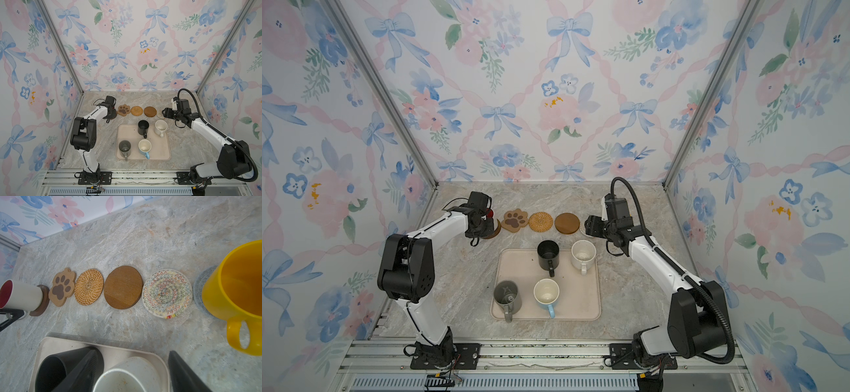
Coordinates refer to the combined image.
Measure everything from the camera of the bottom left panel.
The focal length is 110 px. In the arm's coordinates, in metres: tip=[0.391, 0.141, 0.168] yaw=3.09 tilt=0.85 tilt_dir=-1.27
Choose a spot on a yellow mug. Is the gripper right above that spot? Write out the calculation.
Yellow mug: pixel (255, 281)
Where the gripper would land: (157, 342)
Error right in the image ≈ 0.165 m
Error up in the image ≈ 0.090 m
Image right, in the arm's axes = (cos(yaw), sin(yaw)) = (cos(3.09), sin(3.09)) = (-0.999, 0.052)
Image up, in the arm's axes = (-sin(yaw), cos(yaw)) = (-0.052, -0.999)
Move = error right × image right + error up × image up = 0.165 × (-0.999, 0.052) + 0.090 × (-0.052, -0.999) = (-0.170, -0.081) m
New position = tip + move = (0.391, 0.141) + (-0.170, -0.081) = (0.221, 0.060) m
Length of the move = √((-0.170)² + (-0.081)²) = 0.188 m
Lined up (within 0.02 m)? 0.188 ≥ 0.02, so no
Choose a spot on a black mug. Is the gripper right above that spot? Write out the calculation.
Black mug: pixel (51, 371)
Where the gripper would land: (157, 342)
Error right in the image ≈ -0.193 m
Error up in the image ≈ -0.047 m
Image right, in the arm's axes = (cos(yaw), sin(yaw)) = (cos(3.09), sin(3.09)) = (-0.999, 0.052)
Image up, in the arm's axes = (-sin(yaw), cos(yaw)) = (-0.052, -0.999)
Move = error right × image right + error up × image up = -0.193 × (-0.999, 0.052) + (-0.047) × (-0.052, -0.999) = (0.195, 0.037) m
New position = tip + move = (0.391, 0.141) + (0.195, 0.037) = (0.586, 0.178) m
Length of the move = √(0.195² + 0.037²) = 0.198 m
Lined up (within 0.02 m)? 0.198 ≥ 0.02, so no
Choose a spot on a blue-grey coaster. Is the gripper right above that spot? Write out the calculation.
Blue-grey coaster: pixel (198, 287)
Where the gripper would land: (157, 342)
Error right in the image ≈ 0.090 m
Error up in the image ≈ 0.099 m
Image right, in the arm's axes = (cos(yaw), sin(yaw)) = (cos(3.09), sin(3.09)) = (-0.999, 0.052)
Image up, in the arm's axes = (-sin(yaw), cos(yaw)) = (-0.052, -0.999)
Move = error right × image right + error up × image up = 0.090 × (-0.999, 0.052) + 0.099 × (-0.052, -0.999) = (-0.095, -0.094) m
New position = tip + move = (0.391, 0.141) + (-0.095, -0.094) = (0.296, 0.047) m
Length of the move = √((-0.095)² + (-0.094)²) = 0.134 m
Lined up (within 0.02 m)? 0.134 ≥ 0.02, so no
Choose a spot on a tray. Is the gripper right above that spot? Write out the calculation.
Tray: pixel (55, 343)
Where the gripper would land: (157, 342)
Error right in the image ≈ -0.301 m
Error up in the image ≈ -0.009 m
Image right, in the arm's axes = (cos(yaw), sin(yaw)) = (cos(3.09), sin(3.09)) = (-0.999, 0.052)
Image up, in the arm's axes = (-sin(yaw), cos(yaw)) = (-0.052, -0.999)
Move = error right × image right + error up × image up = -0.301 × (-0.999, 0.052) + (-0.009) × (-0.052, -0.999) = (0.301, -0.007) m
New position = tip + move = (0.391, 0.141) + (0.301, -0.007) = (0.692, 0.134) m
Length of the move = √(0.301² + (-0.007)²) = 0.301 m
Lined up (within 0.02 m)? 0.301 ≥ 0.02, so no
